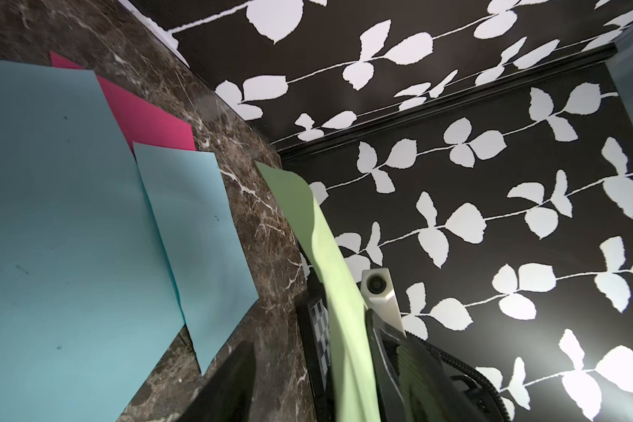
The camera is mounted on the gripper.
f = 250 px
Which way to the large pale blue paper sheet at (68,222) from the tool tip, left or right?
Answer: left
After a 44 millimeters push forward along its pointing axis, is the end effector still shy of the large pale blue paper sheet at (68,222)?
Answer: yes
